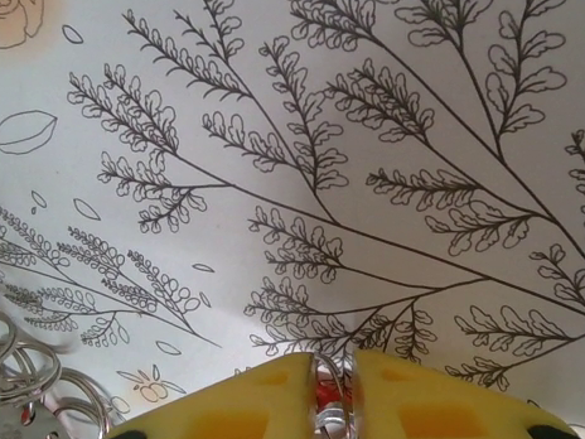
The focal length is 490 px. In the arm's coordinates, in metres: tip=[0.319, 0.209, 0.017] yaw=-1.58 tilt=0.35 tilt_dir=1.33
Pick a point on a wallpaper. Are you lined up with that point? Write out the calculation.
Wallpaper: pixel (241, 125)
Where the gripper would land: (342, 354)
Gap right in the image ~ -0.017 m
Gap up in the image ~ 0.046 m
Image right, in the arm's axes = (cos(yaw), sin(yaw)) = (cos(-1.58), sin(-1.58)) = (-0.009, -1.000)
Image up, in the arm's axes = (-sin(yaw), cos(yaw)) = (1.000, -0.009)
Move = gap right * image right + gap up * image up = -0.017 * (-0.009, -1.000) + 0.046 * (1.000, -0.009) = (0.046, 0.017) m
Goal = tip + move = (0.319, 0.209) + (0.046, 0.017) = (0.365, 0.226) m
Length of the move = sqrt(0.046**2 + 0.017**2) = 0.049 m
Lined up (within 0.02 m)? 0.049 >= 0.02, so no
